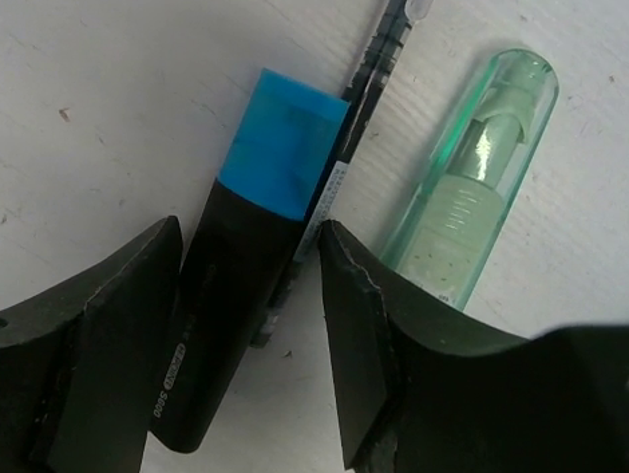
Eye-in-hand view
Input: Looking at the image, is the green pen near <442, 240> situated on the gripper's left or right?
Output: right
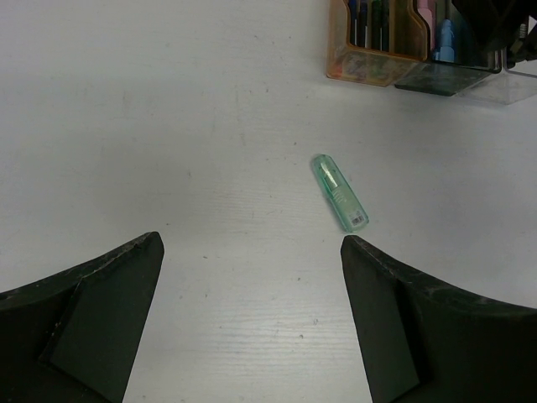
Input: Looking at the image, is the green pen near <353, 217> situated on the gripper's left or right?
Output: right
